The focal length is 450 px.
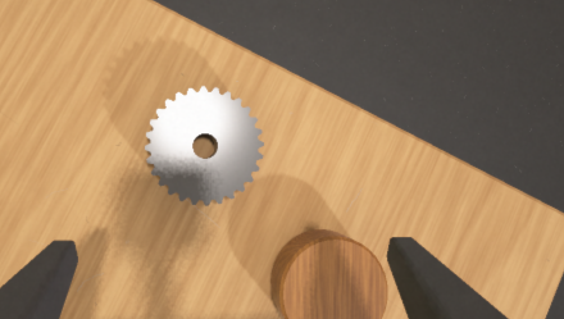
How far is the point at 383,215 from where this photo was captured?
24.0 cm

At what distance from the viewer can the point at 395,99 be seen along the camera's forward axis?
3.430ft

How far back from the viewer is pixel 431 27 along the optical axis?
41.92 inches

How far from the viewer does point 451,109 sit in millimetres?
1076

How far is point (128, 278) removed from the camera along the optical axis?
0.211m

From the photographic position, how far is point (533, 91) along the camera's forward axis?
3.683 ft

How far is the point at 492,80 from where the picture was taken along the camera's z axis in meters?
1.099

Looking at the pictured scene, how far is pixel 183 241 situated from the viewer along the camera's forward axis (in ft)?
0.712
